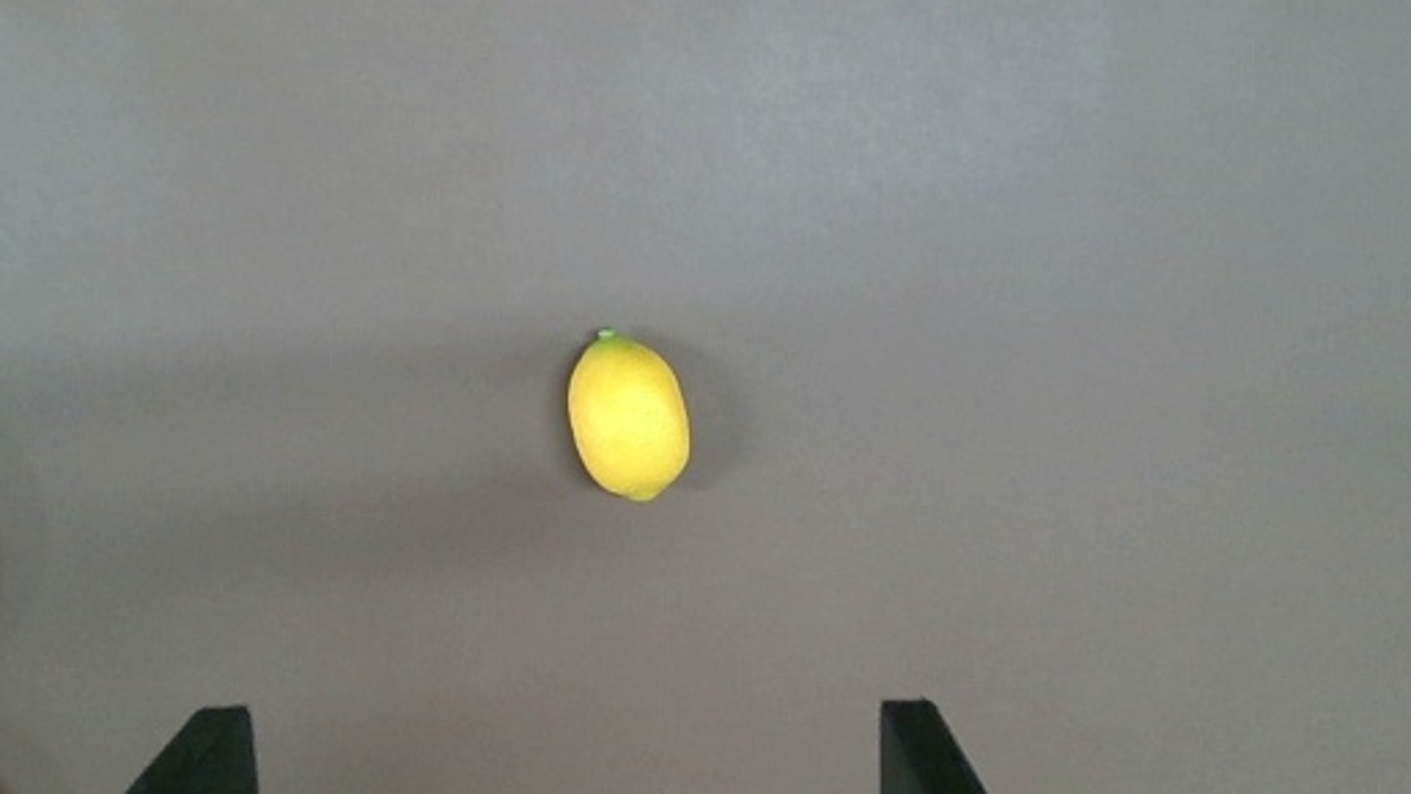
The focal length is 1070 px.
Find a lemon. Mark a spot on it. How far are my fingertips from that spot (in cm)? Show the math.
Where the fingertips would meet: pixel (570, 718), depth: about 16.4 cm
Lemon: pixel (624, 397), depth: about 55.6 cm
Ahead = object depth - fingertip depth = 55.6 - 16.4 = 39.2 cm
Right of the fingertips: about 0.2 cm
Down from the fingertips: about -2.5 cm
Total distance = sqrt(ahead^2 + right^2 + down^2) = sqrt(39.2^2 + 0.2^2 + (-2.5)^2) = 39.3 cm
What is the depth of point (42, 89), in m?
0.600
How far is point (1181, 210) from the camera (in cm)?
58.7
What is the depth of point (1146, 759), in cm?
62.4
